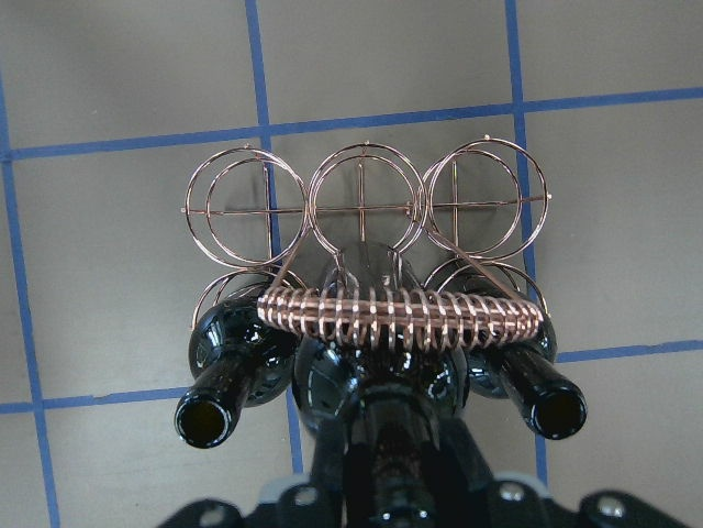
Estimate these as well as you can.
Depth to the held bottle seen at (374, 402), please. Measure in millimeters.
Approximately 160 mm
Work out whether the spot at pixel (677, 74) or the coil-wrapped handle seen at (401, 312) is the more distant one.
The spot at pixel (677, 74)
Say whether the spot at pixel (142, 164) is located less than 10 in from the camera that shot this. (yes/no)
No
